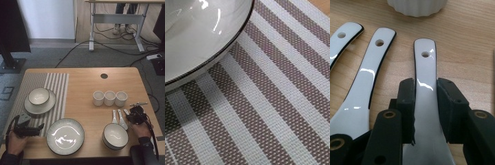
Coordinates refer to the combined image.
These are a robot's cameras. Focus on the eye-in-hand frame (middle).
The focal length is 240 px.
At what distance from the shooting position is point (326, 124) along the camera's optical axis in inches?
5.87

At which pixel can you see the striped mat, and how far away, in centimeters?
(275, 142), 14.1 centimeters

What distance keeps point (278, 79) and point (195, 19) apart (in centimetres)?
8.8

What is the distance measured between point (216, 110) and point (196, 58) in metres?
0.043

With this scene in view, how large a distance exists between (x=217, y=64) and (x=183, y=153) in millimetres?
69

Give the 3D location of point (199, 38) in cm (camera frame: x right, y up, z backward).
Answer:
(-3.7, 3.4, -18.6)

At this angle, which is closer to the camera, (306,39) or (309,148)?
(309,148)

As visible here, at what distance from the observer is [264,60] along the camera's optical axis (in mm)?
179

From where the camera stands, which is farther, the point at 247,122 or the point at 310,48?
the point at 310,48

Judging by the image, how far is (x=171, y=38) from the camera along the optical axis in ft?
0.607

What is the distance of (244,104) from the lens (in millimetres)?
156

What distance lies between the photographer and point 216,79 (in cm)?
16.7

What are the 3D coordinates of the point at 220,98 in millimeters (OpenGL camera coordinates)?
(-18, -10, -158)

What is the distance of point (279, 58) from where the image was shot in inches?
7.13

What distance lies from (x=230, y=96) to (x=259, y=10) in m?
0.094

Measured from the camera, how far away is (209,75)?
0.554ft

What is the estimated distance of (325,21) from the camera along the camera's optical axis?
0.681 ft

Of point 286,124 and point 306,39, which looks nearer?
point 286,124
